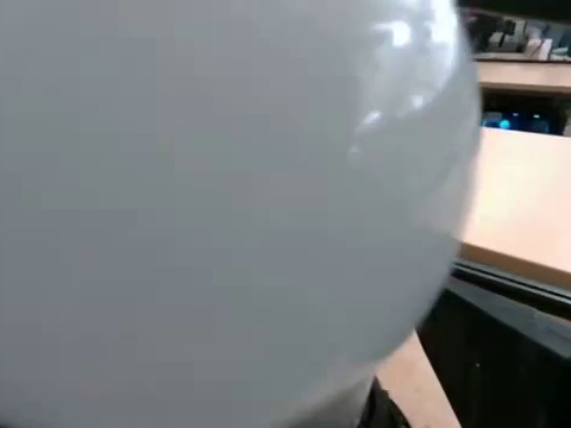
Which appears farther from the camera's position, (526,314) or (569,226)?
(569,226)

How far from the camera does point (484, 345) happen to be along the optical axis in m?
0.077

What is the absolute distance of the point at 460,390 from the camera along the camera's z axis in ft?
0.281

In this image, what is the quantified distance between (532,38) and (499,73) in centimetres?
54.4

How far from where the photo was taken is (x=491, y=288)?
0.458 metres

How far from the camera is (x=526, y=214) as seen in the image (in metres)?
0.681

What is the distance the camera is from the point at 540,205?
713 millimetres

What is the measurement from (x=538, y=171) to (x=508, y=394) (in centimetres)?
93.1

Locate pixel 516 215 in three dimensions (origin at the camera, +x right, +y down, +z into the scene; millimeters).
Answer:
(389, 3, 677)

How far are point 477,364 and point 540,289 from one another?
442mm

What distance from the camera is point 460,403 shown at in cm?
8.6

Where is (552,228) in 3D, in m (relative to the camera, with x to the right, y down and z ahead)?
(0.420, 0.024, 0.636)

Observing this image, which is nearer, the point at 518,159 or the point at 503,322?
the point at 503,322

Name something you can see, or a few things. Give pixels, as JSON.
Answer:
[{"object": "lightbulb", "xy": [168, 202]}]

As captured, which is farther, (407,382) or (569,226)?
(569,226)

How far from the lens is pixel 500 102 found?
2.717m

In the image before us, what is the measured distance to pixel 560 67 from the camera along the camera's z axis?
2630 mm

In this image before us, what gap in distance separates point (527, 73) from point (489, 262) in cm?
243.0
